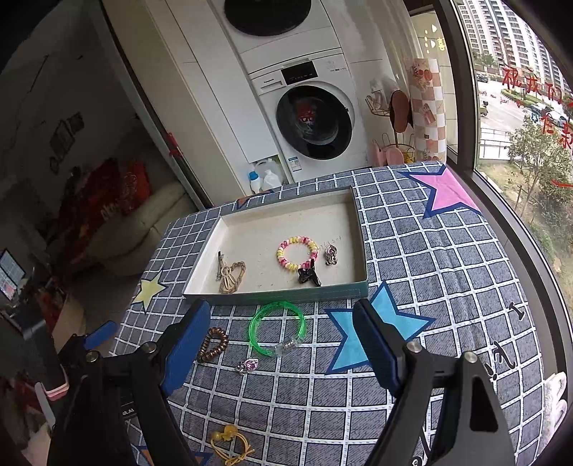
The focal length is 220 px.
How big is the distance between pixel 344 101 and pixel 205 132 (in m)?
0.847

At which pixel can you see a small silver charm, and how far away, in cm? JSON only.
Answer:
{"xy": [330, 255], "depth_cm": 31.2}

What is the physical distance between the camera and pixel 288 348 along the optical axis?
0.243 meters

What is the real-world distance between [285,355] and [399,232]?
9.63 inches

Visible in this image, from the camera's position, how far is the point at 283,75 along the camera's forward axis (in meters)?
1.025

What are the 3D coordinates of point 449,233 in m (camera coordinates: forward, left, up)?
(0.266, -0.260, 0.017)

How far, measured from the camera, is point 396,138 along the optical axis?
3.757 ft

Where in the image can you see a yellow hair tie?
[229, 444]

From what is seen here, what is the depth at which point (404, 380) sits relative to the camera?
0.057 m

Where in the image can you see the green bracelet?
(277, 328)

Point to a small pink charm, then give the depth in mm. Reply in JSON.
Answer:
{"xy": [247, 365], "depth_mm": 240}

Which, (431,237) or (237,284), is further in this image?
(237,284)

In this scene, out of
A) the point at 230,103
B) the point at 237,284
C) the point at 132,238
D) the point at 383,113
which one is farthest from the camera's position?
the point at 230,103

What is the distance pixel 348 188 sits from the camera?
0.383m

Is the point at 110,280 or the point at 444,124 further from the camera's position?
the point at 110,280

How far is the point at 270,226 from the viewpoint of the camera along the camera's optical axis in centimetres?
43.1

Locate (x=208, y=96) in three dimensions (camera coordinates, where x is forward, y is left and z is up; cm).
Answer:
(108.9, 44.9, 91.8)

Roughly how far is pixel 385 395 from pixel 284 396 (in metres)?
0.112

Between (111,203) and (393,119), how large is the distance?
2.408m

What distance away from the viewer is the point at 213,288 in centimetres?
37.0

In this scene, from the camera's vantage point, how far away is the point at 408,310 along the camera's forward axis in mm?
224
